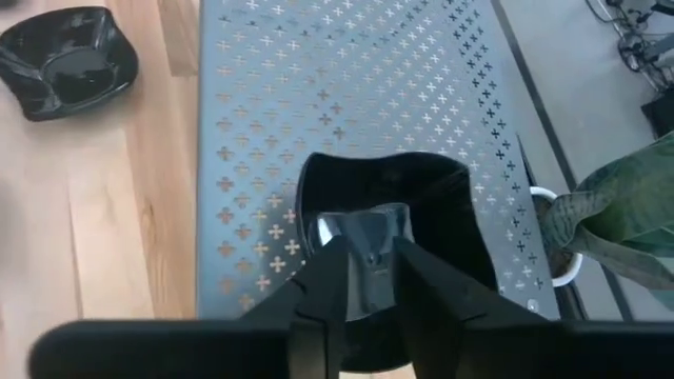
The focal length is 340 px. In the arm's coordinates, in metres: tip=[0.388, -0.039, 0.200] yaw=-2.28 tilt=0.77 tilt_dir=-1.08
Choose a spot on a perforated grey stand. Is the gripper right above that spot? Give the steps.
Perforated grey stand: at (352, 78)
Spot straight below the gripper: (311, 272)
Gap right in the picture: about 0.020 m
Gap up in the picture: about 0.119 m
Picture right, in the arm's axes = (cos(yaw), sin(yaw)) = (cos(-2.28), sin(-2.28)) = (-0.651, -0.759)
Picture up, in the arm's axes = (-sin(yaw), cos(yaw)) = (0.759, -0.651)
Move = gap right * picture right + gap up * picture up = 0.020 * (-0.651, -0.759) + 0.119 * (0.759, -0.651) = (0.077, -0.093) m
New position = tip + move = (0.388, -0.039) + (0.077, -0.093) = (0.465, -0.132) m
Length of the move = sqrt(0.077^2 + (-0.093)^2) = 0.121 m
Lined up (within 0.02 m)? 0.121 >= 0.02, so no
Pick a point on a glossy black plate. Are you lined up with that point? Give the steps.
Glossy black plate: at (68, 58)
Spot straight below the gripper: (311, 272)
Gap right in the picture: about -0.175 m
Gap up in the picture: about 0.167 m
Picture right, in the arm's axes = (cos(yaw), sin(yaw)) = (cos(-2.28), sin(-2.28)) = (-0.651, -0.759)
Picture up, in the arm's axes = (-sin(yaw), cos(yaw)) = (0.759, -0.651)
Move = gap right * picture right + gap up * picture up = -0.175 * (-0.651, -0.759) + 0.167 * (0.759, -0.651) = (0.241, 0.024) m
New position = tip + move = (0.388, -0.039) + (0.241, 0.024) = (0.629, -0.015) m
Length of the move = sqrt(0.241^2 + 0.024^2) = 0.242 m
Lined up (within 0.02 m)? 0.242 >= 0.02, so no
